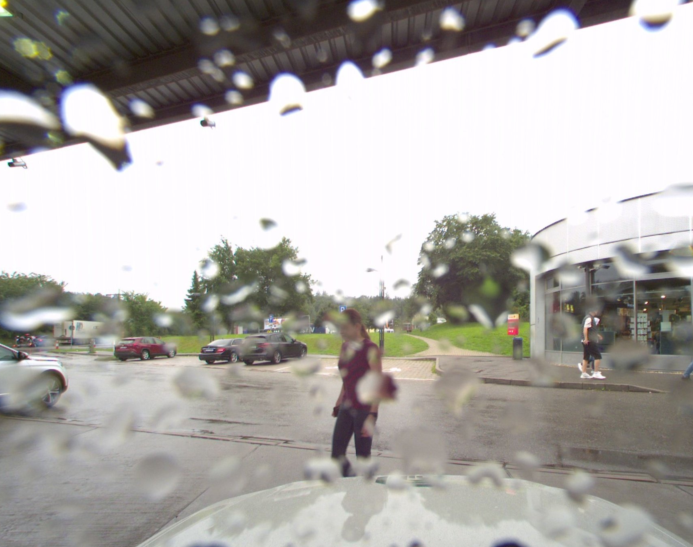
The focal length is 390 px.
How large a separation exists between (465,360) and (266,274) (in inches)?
1706

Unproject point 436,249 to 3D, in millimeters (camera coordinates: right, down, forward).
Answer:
(9622, -2450, 40973)

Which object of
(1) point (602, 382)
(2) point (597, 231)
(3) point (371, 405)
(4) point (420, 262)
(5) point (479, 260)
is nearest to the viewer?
(3) point (371, 405)

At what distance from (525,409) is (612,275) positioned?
11.6 m

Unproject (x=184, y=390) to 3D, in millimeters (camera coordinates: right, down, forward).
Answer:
(-4404, 3220, 11251)

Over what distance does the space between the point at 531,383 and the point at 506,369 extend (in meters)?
2.51

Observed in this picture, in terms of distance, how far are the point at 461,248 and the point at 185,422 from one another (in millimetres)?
37947

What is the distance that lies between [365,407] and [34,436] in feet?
19.3

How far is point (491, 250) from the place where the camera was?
132 feet

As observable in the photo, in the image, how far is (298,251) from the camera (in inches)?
2297

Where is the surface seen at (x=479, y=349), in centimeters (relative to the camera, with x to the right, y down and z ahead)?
(776, 431, 2154)

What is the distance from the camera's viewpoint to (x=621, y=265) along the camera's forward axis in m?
13.1

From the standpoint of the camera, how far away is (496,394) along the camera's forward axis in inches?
330

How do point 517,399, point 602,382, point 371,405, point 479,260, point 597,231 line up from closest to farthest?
point 371,405
point 517,399
point 602,382
point 597,231
point 479,260

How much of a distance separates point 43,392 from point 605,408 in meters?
11.5

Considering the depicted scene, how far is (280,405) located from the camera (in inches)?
321

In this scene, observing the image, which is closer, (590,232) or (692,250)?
(692,250)

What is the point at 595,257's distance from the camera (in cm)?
1238

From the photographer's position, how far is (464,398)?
810cm

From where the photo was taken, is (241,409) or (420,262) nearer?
(241,409)

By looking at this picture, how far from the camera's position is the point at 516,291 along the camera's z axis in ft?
125

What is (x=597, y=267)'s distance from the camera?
12.5 m
